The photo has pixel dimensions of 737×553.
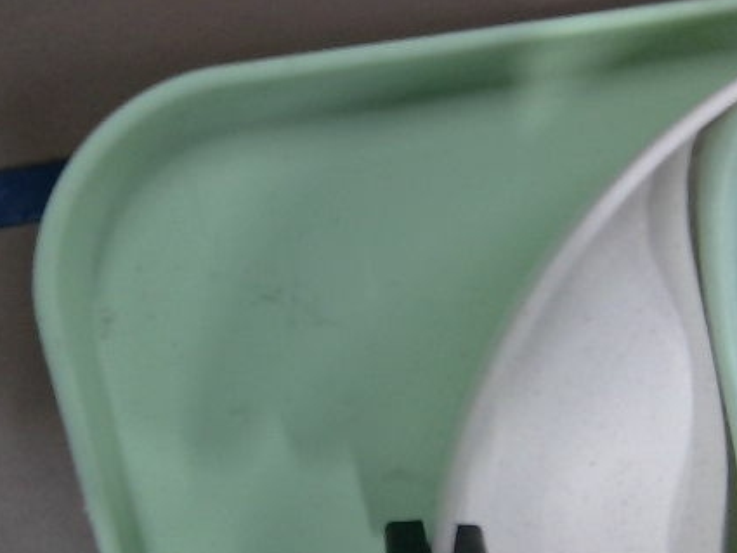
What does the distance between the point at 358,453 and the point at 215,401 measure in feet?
0.10

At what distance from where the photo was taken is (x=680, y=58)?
17.0 centimetres

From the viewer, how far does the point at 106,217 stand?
13.7 cm

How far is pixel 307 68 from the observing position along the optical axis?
0.450 ft

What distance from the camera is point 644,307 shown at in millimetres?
168

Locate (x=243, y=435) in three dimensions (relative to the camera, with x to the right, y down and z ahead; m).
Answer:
(-0.024, 0.031, 0.155)

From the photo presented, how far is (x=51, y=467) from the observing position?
0.482 ft

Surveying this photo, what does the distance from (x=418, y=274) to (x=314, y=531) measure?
2.25 inches

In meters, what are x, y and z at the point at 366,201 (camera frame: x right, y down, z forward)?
(0.000, -0.014, 0.154)

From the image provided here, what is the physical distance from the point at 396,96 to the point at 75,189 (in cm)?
5.9

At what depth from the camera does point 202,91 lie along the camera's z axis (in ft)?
0.44

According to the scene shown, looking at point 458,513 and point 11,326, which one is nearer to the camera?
point 11,326

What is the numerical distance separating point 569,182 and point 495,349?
0.122 ft

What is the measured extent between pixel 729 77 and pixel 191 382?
0.424 feet

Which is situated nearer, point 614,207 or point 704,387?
point 614,207

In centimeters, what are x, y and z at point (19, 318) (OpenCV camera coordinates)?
(-6.1, 0.7, 14.0)

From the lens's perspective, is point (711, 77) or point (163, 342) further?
point (711, 77)

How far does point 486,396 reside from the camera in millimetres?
161

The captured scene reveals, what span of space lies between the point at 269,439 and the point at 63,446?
3.8 centimetres

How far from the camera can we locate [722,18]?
0.559 ft

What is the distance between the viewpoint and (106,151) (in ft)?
0.43
